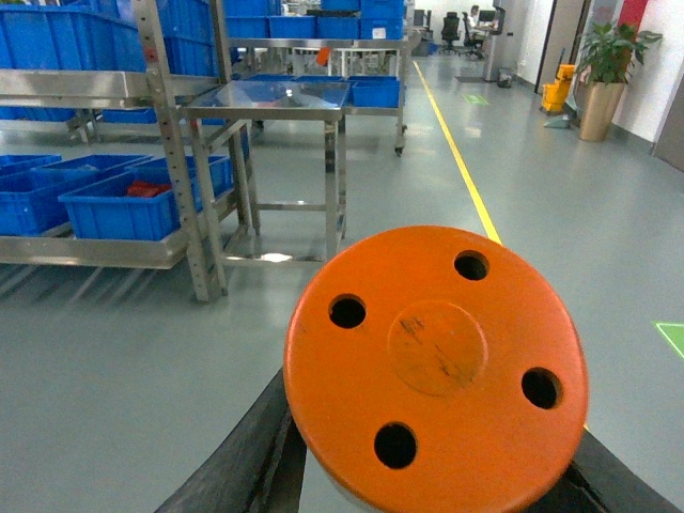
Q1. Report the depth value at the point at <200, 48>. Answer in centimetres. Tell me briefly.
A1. I'd estimate 177.0 centimeters.

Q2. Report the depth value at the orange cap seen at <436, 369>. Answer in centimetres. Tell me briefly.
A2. I'd estimate 6.4 centimeters.

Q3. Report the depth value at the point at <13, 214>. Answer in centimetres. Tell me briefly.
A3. I'd estimate 151.9 centimeters.

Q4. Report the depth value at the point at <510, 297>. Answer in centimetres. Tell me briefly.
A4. I'd estimate 6.6 centimeters.

